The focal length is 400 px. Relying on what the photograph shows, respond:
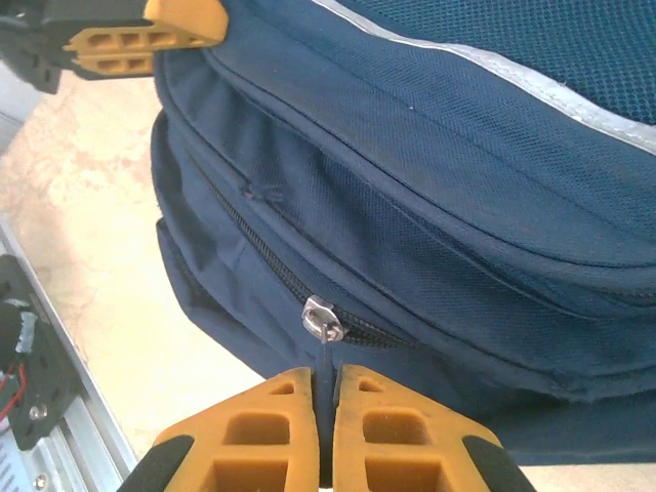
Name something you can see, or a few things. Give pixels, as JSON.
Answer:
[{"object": "silver slider", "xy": [320, 316]}]

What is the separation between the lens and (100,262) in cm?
35.5

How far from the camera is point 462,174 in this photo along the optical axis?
0.410 ft

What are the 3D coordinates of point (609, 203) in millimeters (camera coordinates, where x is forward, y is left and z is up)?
(108, -77, 11)

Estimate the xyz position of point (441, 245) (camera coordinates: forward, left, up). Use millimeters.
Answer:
(130, -37, -1)

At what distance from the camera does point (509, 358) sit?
0.122 metres

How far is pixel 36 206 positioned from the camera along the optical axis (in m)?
0.431

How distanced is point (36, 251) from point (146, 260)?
0.544ft

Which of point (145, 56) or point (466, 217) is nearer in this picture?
point (466, 217)

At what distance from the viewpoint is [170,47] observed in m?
0.178

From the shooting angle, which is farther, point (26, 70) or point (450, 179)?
point (26, 70)

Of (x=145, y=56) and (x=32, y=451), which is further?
(x=32, y=451)

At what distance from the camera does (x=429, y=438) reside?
64 mm

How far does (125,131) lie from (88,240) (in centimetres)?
11.2

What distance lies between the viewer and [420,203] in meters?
0.126

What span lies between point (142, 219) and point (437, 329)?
0.971 ft

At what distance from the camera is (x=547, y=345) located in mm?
122

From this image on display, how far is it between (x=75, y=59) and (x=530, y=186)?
19.0 centimetres
